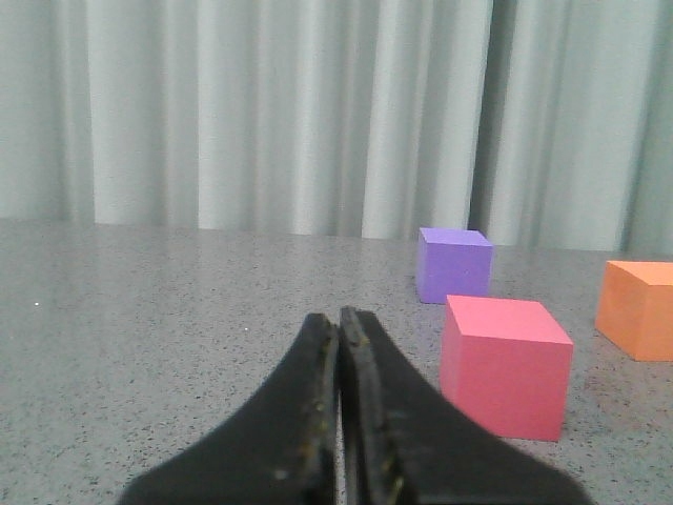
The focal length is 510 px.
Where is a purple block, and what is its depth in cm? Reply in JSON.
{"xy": [454, 258], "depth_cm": 47.8}
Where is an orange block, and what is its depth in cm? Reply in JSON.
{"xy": [634, 316], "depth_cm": 39.9}
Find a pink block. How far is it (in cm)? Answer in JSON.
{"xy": [506, 349], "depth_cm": 28.4}
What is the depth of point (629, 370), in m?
0.38
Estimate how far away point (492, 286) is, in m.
0.54
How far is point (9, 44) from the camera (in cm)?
68.6
